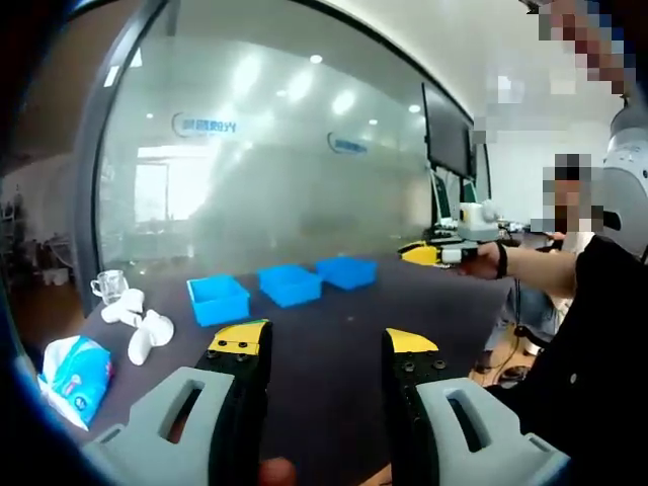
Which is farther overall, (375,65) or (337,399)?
(375,65)

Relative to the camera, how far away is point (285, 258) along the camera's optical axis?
0.825m

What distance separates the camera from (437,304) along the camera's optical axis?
1.458 feet

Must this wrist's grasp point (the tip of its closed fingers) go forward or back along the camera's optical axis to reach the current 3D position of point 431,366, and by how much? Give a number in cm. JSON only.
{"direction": "back", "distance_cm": 5.7}

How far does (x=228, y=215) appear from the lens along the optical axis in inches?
26.56

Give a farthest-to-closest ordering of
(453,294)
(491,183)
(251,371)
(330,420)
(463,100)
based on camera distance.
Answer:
(491,183)
(463,100)
(453,294)
(330,420)
(251,371)

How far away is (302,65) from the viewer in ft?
2.467

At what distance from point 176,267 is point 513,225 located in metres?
2.535

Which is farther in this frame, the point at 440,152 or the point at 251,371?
the point at 440,152

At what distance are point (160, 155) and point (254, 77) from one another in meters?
0.467

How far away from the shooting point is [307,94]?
2.604ft

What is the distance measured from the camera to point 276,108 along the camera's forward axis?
28.56 inches

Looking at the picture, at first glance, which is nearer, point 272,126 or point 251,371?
point 251,371

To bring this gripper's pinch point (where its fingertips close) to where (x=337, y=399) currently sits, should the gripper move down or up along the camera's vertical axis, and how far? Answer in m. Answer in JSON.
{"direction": "down", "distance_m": 0.140}

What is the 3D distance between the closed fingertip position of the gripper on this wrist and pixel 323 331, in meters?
0.267

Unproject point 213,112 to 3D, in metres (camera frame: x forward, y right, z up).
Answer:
(0.582, -0.410, 0.431)

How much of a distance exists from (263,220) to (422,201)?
111.8 cm

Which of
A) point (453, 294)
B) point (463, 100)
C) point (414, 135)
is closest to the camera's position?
point (453, 294)

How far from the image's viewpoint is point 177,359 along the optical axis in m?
0.224

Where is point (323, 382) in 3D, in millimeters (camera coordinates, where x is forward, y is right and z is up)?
(229, -8, -187)

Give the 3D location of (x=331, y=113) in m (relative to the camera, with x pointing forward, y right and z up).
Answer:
(0.883, 0.008, 0.563)

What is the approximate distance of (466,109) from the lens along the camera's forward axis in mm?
1922

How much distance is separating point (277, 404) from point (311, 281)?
1.053 ft

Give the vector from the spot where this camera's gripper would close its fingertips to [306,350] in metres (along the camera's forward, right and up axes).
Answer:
(0.177, -0.034, -0.129)

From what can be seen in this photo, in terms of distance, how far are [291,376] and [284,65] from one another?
1047 mm

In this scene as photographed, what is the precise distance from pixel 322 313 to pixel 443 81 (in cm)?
238.5

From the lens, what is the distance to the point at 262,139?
0.714 m
